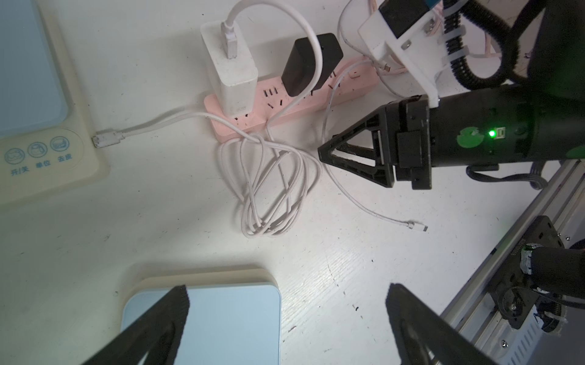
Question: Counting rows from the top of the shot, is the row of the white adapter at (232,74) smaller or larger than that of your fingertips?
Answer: smaller

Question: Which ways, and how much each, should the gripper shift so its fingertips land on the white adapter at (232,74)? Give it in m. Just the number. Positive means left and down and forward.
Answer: +0.045, -0.085, +0.118

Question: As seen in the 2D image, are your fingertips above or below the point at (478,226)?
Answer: below

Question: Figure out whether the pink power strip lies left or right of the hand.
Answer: left

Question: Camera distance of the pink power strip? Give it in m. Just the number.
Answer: 0.230

